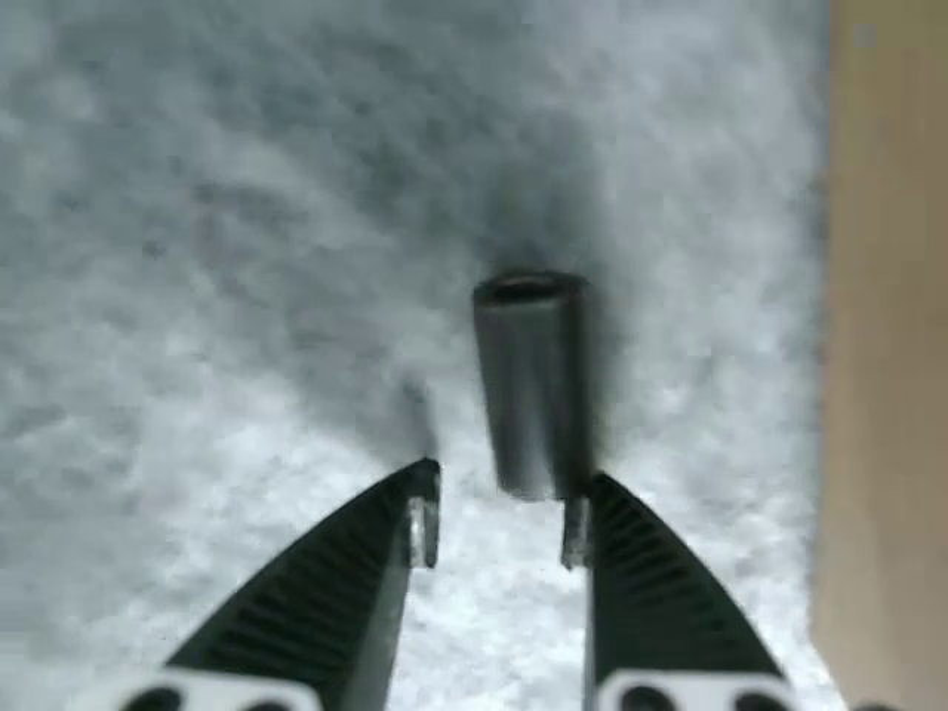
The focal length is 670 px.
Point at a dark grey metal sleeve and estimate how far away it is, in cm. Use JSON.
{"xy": [529, 378], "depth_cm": 10.1}
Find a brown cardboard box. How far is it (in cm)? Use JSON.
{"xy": [889, 372], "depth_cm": 9.3}
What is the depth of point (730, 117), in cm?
10.3
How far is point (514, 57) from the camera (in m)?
0.10
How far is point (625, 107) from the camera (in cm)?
10.3
